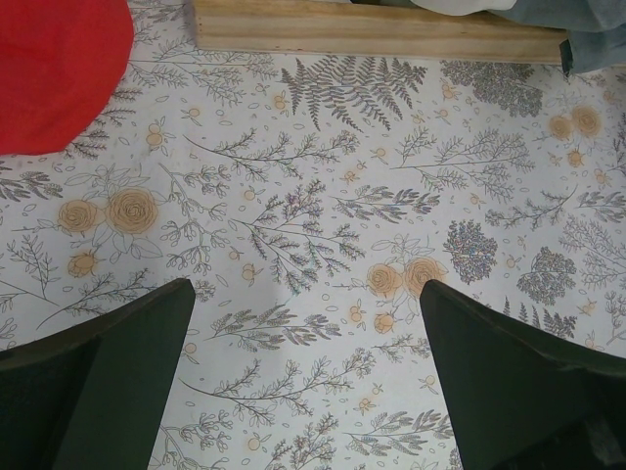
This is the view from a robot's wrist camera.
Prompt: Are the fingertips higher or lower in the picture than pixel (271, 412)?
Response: Higher.

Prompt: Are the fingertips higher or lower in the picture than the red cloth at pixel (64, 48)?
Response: Lower.

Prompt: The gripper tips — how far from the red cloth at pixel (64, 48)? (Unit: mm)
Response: 295 millimeters.

